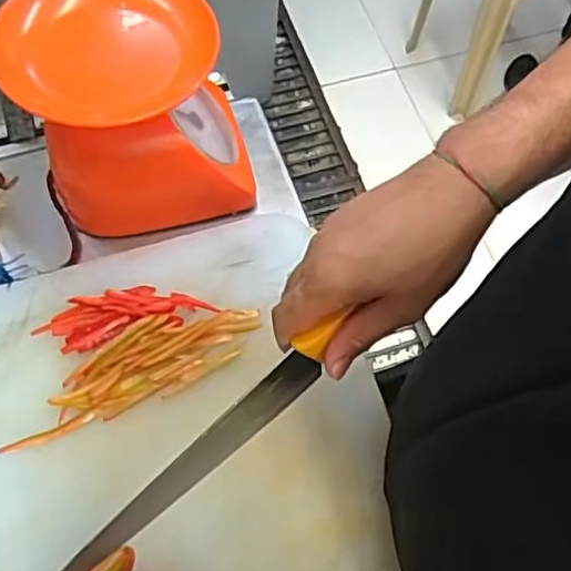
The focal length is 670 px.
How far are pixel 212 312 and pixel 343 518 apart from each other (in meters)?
0.192

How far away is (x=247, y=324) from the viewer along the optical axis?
1.766 feet

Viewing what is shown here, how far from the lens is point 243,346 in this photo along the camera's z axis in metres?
0.527

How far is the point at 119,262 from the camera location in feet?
1.843

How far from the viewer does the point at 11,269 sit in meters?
0.573

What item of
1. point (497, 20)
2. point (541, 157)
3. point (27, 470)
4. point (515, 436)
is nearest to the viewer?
point (515, 436)

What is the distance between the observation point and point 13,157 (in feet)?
2.135

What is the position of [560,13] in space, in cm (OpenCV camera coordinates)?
(75.3, -74.0, 186.1)

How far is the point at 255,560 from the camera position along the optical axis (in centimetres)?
45.8

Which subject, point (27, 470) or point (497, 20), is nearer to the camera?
point (27, 470)

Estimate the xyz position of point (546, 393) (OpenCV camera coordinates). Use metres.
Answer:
(0.104, 0.043, 0.262)

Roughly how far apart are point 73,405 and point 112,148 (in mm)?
209

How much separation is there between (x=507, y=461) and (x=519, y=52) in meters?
1.874

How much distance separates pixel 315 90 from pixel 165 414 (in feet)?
4.829

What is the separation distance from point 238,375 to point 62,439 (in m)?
0.140

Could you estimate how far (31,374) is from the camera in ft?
1.712

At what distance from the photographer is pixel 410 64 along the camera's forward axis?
1867mm

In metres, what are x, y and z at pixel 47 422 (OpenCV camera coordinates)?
(-0.181, 0.105, 0.504)

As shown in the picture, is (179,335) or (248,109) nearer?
(179,335)

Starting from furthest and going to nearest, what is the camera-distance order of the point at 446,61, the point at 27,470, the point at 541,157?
1. the point at 446,61
2. the point at 27,470
3. the point at 541,157

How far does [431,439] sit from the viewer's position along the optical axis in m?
0.342

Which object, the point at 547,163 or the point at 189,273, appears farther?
the point at 189,273

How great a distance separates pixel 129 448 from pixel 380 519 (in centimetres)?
19.6
